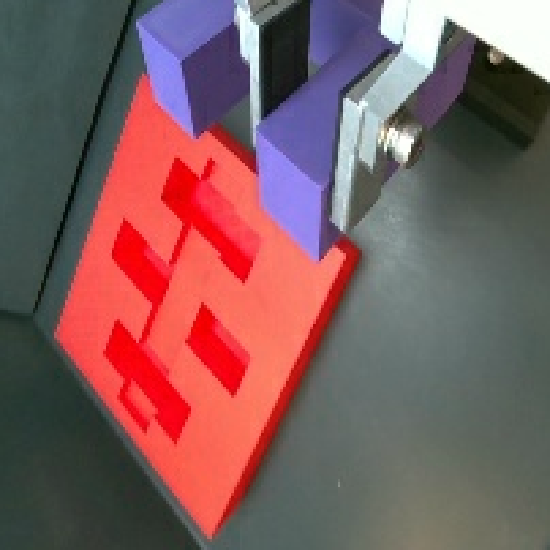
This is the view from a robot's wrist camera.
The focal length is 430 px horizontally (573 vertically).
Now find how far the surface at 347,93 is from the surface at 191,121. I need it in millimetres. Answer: 94 mm
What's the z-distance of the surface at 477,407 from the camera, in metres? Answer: 0.337 m
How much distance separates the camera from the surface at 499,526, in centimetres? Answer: 33.5 cm
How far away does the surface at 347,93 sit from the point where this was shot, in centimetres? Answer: 11.5 cm
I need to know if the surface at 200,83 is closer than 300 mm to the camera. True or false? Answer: True
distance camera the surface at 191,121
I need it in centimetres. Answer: 18.8 cm
